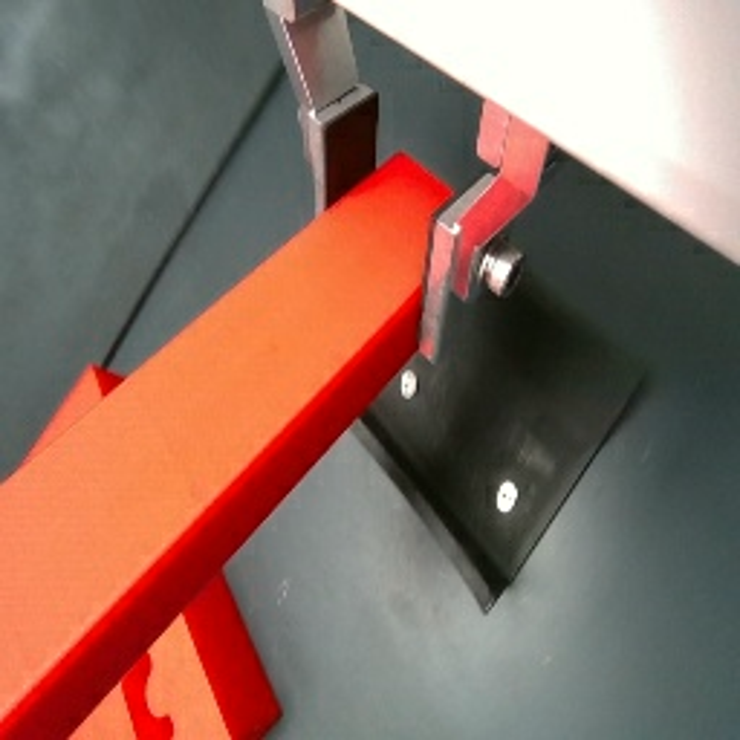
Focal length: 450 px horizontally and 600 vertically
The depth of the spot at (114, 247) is 38 centimeters.
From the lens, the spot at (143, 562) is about 10 centimeters away.
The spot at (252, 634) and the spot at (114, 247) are 26 centimeters apart.
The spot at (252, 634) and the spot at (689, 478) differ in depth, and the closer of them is the spot at (689, 478).
